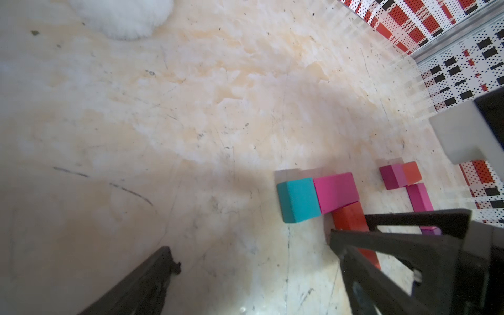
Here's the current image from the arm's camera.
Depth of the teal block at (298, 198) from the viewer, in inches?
5.4 in
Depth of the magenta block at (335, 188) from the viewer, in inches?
6.5 in
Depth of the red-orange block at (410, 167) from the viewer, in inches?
10.3 in
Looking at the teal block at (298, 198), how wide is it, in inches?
1.2 in
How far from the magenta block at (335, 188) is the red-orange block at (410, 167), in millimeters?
186 mm
